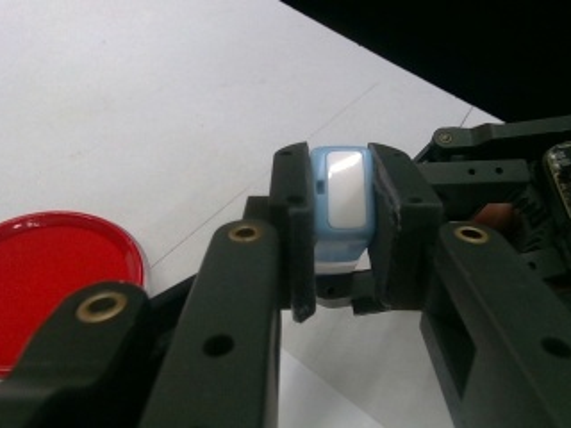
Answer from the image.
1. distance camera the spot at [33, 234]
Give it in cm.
Looks like 18.0 cm.
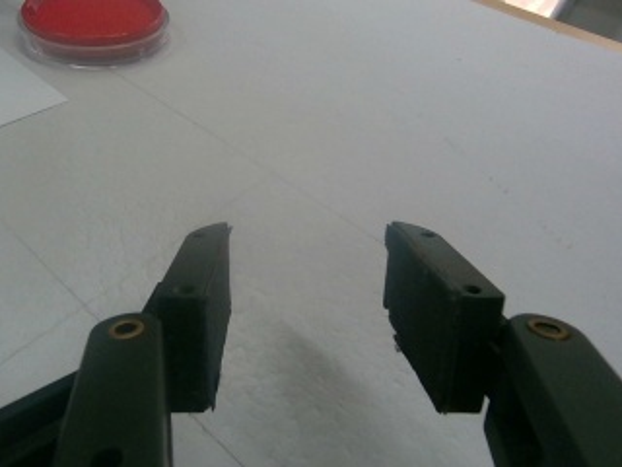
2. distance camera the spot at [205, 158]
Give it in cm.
Looks like 18.1 cm.
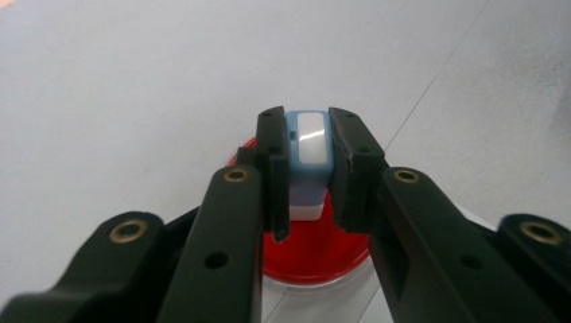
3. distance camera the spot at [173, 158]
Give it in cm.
Looks like 15.8 cm.
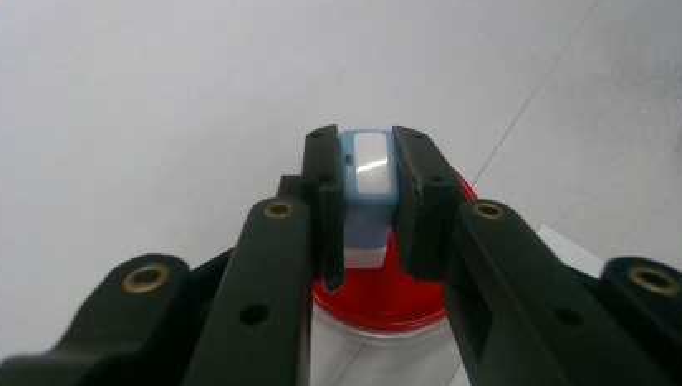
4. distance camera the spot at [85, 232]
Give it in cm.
Looks like 14.5 cm.
